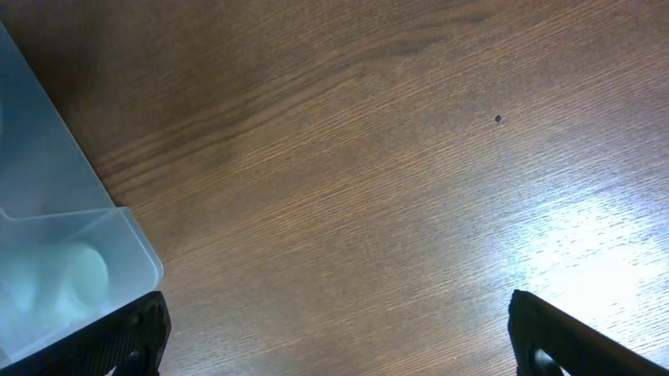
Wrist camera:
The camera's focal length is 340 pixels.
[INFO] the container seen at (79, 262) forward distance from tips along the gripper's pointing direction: 17.2cm
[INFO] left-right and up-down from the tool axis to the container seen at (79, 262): 22.6cm left, then 11.6cm down
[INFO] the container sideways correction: 22.6cm left
